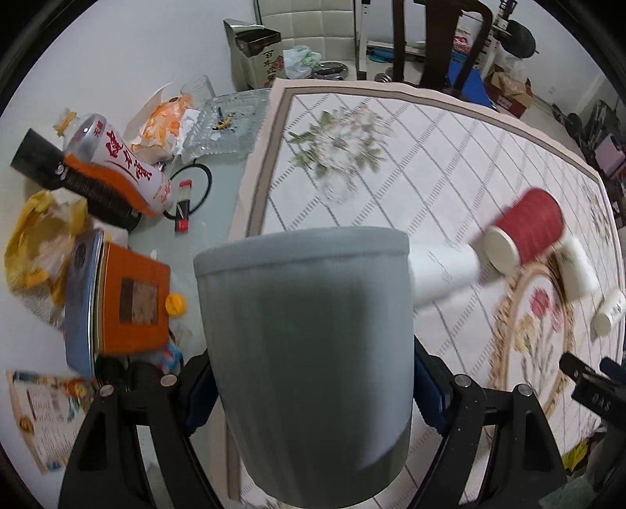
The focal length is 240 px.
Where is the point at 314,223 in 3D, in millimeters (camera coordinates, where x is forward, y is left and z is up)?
(282, 1, 49)

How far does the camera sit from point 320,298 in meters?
0.061

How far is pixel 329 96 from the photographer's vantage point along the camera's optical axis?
33.2cm

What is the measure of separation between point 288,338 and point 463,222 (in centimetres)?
29.6

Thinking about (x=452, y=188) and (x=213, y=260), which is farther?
(x=452, y=188)

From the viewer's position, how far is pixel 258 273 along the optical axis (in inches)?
2.38

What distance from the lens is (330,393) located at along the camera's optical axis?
0.061m

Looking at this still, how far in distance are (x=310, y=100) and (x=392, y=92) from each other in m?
0.146

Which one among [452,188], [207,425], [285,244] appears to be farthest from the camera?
[452,188]

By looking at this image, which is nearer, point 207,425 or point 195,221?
point 207,425

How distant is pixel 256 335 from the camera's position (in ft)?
0.202

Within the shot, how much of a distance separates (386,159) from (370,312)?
29.1 centimetres

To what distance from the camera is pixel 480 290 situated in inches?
9.70

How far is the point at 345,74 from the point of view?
2.437 feet

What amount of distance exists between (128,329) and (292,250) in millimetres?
253

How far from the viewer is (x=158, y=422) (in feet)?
0.163

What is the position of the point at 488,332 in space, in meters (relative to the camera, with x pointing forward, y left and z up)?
(0.234, -0.217, -0.083)

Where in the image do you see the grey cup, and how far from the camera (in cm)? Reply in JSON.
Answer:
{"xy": [309, 352], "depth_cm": 6.1}
